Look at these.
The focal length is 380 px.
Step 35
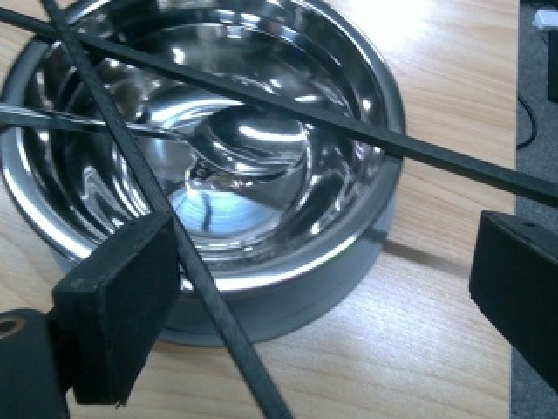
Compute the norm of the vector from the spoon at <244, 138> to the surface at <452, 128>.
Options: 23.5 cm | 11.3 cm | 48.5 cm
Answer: 11.3 cm
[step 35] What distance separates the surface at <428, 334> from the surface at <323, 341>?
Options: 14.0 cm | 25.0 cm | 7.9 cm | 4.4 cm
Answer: 4.4 cm
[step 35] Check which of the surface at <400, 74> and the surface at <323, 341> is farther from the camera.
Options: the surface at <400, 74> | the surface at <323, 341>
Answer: the surface at <400, 74>
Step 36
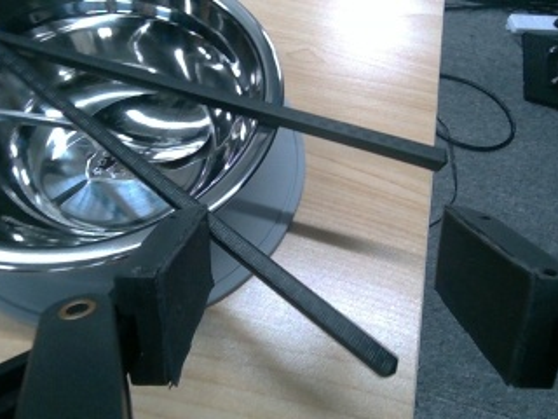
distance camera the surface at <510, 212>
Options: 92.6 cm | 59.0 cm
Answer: 92.6 cm
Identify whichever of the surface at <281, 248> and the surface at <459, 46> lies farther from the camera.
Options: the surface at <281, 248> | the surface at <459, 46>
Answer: the surface at <459, 46>
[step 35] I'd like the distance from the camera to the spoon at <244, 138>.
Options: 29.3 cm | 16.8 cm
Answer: 16.8 cm
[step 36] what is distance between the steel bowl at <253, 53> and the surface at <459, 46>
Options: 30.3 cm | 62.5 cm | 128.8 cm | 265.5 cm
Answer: 128.8 cm
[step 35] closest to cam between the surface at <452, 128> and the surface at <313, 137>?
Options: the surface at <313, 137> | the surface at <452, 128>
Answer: the surface at <313, 137>
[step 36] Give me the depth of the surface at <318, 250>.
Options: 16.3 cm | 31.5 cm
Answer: 16.3 cm
